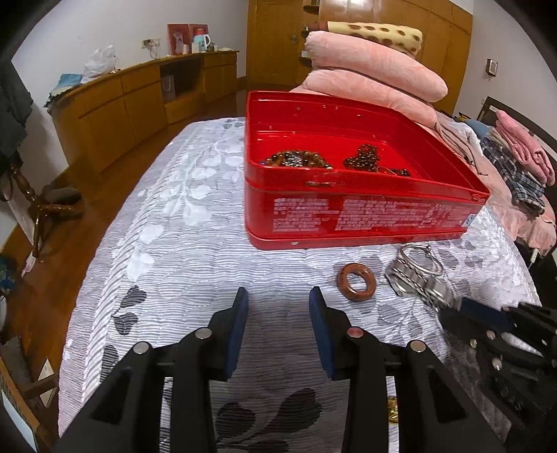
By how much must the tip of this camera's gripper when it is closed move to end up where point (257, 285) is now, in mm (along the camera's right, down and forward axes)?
(-14, -4, 8)

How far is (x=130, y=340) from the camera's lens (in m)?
0.101

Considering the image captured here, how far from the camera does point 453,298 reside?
0.405 ft

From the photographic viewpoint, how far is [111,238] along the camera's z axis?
0.152 meters

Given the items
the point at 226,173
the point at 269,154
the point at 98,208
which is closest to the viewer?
the point at 226,173

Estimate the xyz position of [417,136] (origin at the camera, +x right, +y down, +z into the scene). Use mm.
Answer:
(211, -152, 247)

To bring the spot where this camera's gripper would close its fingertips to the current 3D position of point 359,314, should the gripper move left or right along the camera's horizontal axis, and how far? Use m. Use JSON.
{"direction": "right", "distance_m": 0.054}

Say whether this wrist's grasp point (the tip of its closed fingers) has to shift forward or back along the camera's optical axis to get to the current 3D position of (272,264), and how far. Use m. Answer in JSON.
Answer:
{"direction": "forward", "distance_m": 0.020}

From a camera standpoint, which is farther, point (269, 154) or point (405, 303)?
point (269, 154)

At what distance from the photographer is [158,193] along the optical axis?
0.633 feet

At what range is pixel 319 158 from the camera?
235 millimetres

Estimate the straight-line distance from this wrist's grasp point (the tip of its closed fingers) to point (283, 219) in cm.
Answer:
4.6

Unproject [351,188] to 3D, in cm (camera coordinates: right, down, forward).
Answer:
(4.3, -2.9, 12.0)

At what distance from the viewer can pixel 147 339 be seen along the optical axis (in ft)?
0.343

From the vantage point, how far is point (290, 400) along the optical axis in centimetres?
9.1

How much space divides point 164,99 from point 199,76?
0.528 m

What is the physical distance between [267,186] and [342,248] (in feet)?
0.272

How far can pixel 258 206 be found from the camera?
0.128 meters

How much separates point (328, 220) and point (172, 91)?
1956 millimetres

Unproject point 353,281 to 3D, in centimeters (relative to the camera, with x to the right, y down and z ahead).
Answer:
(5.4, 3.1, 14.5)

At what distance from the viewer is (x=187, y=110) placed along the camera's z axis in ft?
5.062

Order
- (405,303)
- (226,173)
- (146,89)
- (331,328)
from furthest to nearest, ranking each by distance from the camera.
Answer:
1. (146,89)
2. (226,173)
3. (405,303)
4. (331,328)

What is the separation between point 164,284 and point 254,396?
0.093 m

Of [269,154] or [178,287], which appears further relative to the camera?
[269,154]

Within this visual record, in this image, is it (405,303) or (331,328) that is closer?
(331,328)

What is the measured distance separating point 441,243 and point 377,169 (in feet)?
0.385

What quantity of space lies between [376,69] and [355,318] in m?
0.943
